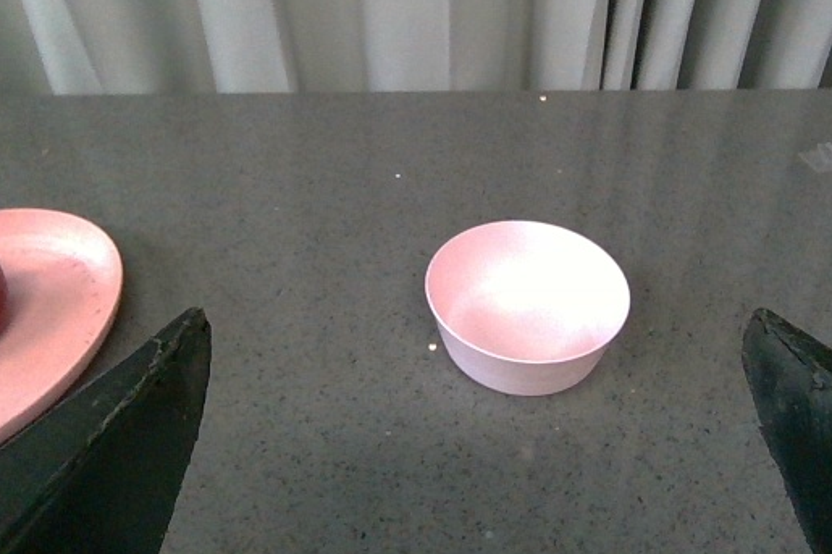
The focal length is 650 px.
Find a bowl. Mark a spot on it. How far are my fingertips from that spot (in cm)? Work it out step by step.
Where the fingertips would meet: pixel (474, 326), depth ≈ 10.0 cm
Bowl: pixel (529, 299), depth ≈ 43.8 cm
Ahead = object depth − fingertip depth = 43.8 − 10.0 = 33.8 cm
Right of the fingertips ≈ 6.3 cm
Down from the fingertips ≈ 5.7 cm
Straight-line distance = √(ahead² + right² + down²) = √(33.8² + 6.3² + 5.7²) = 34.9 cm
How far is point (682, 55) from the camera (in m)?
0.698
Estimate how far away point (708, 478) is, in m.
0.328
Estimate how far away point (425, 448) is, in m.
0.344
